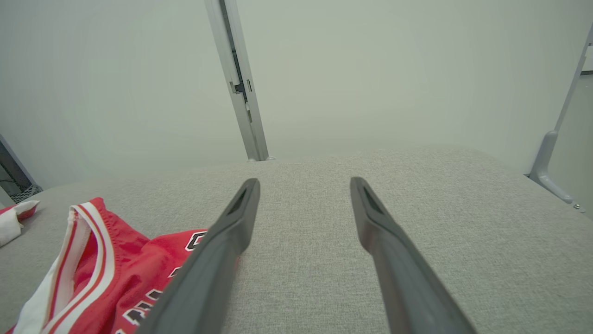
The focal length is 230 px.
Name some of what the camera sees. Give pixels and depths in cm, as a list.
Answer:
- jersey [107,269]: 20.2 cm

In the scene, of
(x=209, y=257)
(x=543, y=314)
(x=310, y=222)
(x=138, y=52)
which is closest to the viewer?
(x=209, y=257)

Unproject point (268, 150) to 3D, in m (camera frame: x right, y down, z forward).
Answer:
(-0.093, -0.052, 0.789)

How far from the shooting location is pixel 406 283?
63mm

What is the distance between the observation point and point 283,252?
10.01 inches

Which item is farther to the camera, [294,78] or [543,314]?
[294,78]

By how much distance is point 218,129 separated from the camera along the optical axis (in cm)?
76.1

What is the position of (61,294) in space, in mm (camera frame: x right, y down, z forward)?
(-228, 126, 209)

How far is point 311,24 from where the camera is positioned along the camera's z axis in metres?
0.604

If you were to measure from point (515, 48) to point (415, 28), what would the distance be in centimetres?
29.3

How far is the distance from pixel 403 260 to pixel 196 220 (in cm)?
30.8

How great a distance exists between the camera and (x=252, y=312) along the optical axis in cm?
20.3

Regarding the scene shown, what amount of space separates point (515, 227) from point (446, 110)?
0.551m

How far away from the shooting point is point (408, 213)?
0.284m

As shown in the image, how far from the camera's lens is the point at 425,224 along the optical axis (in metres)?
0.265

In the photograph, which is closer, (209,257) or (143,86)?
(209,257)

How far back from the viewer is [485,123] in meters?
0.705

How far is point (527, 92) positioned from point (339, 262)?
837 mm
